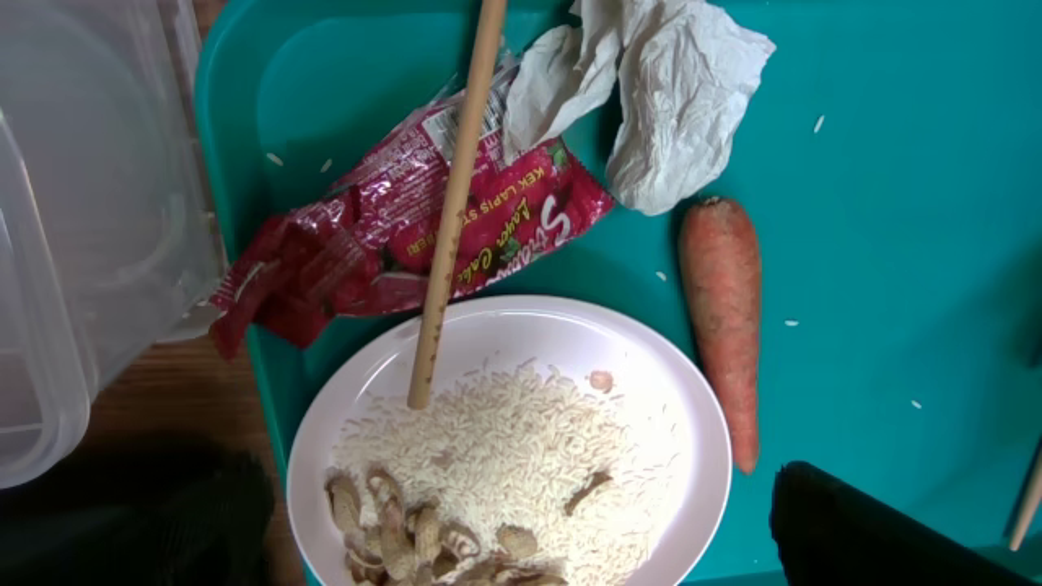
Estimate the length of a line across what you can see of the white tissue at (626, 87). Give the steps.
Real size ≈ 6.7 cm
Edge pixels: (536, 50), (734, 132)
Size in the image = √((734 - 536)² + (132 - 50)²) = 214 px
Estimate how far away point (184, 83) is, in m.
0.176
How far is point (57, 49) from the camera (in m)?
0.171
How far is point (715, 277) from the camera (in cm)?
19.4
